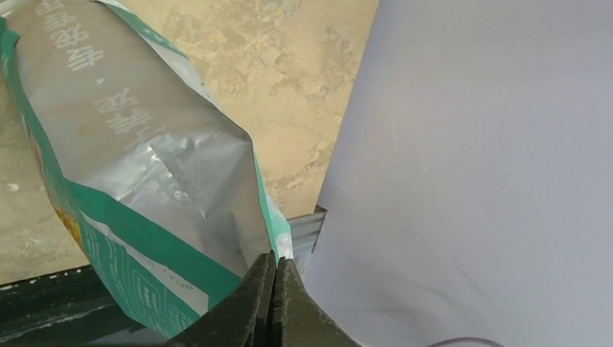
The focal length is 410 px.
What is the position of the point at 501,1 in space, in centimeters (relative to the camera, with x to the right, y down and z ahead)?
(28.7, -25.3, 62.1)

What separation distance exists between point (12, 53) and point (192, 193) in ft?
0.629

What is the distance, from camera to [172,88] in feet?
0.731

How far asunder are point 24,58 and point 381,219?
61.2 cm

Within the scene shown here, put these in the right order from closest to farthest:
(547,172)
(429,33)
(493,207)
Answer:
(547,172), (493,207), (429,33)

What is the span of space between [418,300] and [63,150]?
651mm

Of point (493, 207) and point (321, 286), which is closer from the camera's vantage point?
point (493, 207)

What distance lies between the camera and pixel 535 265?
606mm

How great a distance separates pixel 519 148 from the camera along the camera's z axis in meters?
0.616

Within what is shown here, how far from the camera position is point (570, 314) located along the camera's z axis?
581mm

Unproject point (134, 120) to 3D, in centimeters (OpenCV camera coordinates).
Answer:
(-8.9, -2.7, 21.2)

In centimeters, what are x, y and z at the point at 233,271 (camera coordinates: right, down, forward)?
(-3.0, 4.0, 16.3)

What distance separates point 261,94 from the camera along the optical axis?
0.582 m

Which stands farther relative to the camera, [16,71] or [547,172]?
[547,172]

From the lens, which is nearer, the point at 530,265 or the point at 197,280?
the point at 197,280

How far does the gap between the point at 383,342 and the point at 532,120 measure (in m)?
0.469

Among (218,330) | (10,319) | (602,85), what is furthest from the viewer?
(602,85)

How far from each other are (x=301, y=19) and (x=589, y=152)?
435mm

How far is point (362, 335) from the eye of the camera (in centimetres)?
79.8

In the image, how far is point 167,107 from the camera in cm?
21.3

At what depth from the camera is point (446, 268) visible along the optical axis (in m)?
0.690

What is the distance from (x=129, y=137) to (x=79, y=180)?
32 mm

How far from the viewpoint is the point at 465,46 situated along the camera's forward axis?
65.5 centimetres
